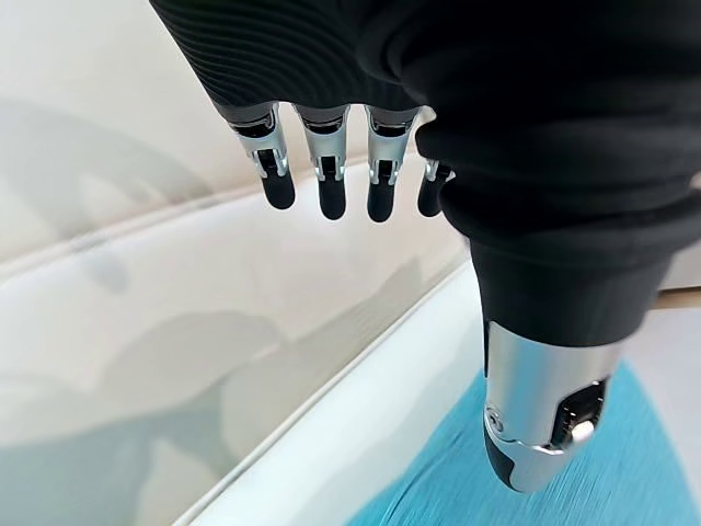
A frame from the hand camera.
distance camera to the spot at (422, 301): 16 in
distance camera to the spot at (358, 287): 14 in
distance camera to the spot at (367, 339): 14 in
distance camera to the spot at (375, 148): 6 in
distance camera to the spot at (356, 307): 14 in
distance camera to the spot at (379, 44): 2 in
